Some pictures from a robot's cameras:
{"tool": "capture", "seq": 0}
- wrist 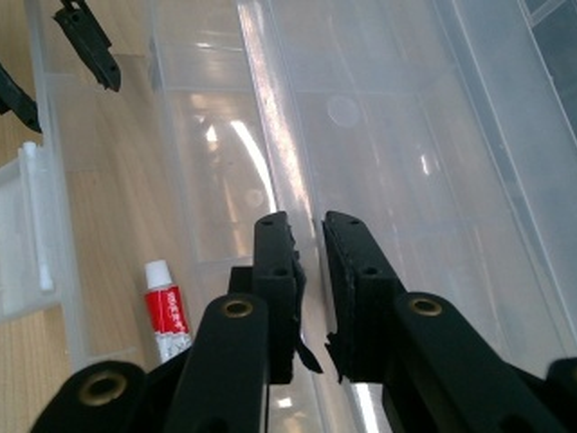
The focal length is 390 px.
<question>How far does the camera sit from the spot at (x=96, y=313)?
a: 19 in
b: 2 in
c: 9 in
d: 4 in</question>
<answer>c: 9 in</answer>
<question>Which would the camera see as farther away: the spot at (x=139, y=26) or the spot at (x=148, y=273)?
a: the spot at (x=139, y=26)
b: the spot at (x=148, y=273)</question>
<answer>a: the spot at (x=139, y=26)</answer>
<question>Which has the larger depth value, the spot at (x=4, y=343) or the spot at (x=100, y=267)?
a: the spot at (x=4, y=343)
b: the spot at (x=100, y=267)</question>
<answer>b: the spot at (x=100, y=267)</answer>
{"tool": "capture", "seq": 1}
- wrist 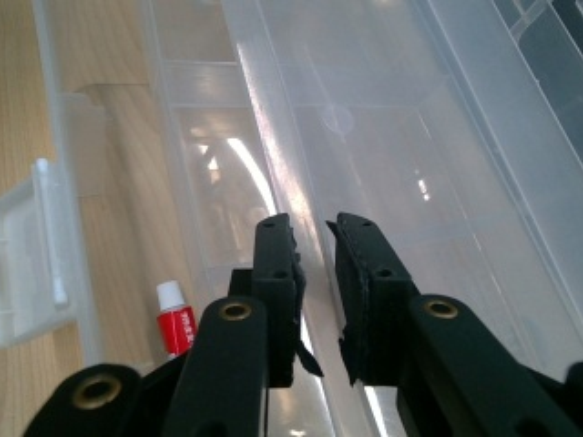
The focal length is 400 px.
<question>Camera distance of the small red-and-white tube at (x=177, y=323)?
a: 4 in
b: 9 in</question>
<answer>b: 9 in</answer>
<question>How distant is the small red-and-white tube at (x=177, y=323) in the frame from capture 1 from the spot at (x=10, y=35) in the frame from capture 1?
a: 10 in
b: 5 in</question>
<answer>a: 10 in</answer>
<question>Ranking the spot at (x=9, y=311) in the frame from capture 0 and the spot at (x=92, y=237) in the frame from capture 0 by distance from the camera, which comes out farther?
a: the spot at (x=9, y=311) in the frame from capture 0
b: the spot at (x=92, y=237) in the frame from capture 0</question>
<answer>b: the spot at (x=92, y=237) in the frame from capture 0</answer>
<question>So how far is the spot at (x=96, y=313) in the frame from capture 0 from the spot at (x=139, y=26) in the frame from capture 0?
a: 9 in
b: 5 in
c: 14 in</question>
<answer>a: 9 in</answer>
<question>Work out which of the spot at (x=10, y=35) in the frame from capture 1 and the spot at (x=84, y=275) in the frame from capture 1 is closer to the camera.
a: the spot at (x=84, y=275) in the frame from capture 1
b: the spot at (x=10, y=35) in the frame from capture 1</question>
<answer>a: the spot at (x=84, y=275) in the frame from capture 1</answer>
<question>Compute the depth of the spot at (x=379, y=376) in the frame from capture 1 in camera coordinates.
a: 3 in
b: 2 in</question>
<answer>a: 3 in</answer>
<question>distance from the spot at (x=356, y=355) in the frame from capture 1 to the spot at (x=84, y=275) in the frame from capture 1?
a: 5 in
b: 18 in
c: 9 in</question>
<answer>a: 5 in</answer>
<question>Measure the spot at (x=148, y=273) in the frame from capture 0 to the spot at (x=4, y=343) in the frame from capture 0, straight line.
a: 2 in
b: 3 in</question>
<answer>b: 3 in</answer>
